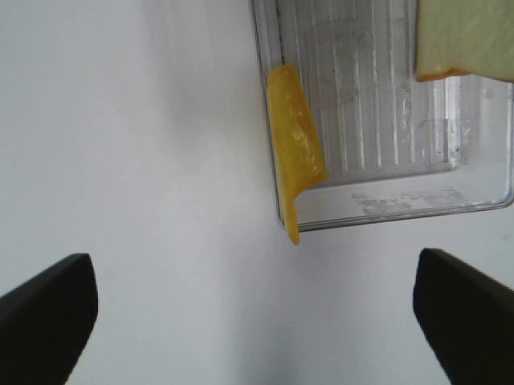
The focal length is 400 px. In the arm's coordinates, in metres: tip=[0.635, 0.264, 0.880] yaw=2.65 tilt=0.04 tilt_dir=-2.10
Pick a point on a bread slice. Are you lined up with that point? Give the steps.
Bread slice: pixel (464, 35)
Spot straight below the gripper: (251, 151)
Gap right in the image ≈ 0.106 m
Gap up in the image ≈ 0.074 m
Image right, in the arm's axes = (cos(yaw), sin(yaw)) = (cos(2.65), sin(2.65)) = (-0.882, 0.472)
Image up, in the arm's axes = (-sin(yaw), cos(yaw)) = (-0.472, -0.882)
Move = gap right × image right + gap up × image up = 0.106 × (-0.882, 0.472) + 0.074 × (-0.472, -0.882) = (-0.128, -0.015) m
Goal = tip + move = (0.635, 0.264) + (-0.128, -0.015) = (0.507, 0.249) m
Distance to move = √((-0.128)² + (-0.015)²) = 0.129 m
Lined up (within 0.02 m)? 0.129 ≥ 0.02, so no
